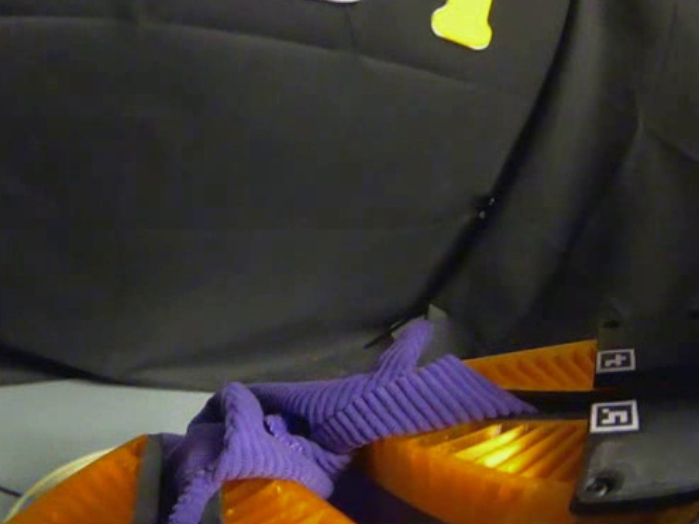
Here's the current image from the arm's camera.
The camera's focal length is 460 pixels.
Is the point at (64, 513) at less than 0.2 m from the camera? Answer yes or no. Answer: yes
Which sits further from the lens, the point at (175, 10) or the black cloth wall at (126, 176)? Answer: the black cloth wall at (126, 176)
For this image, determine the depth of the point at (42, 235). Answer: approx. 0.473 m
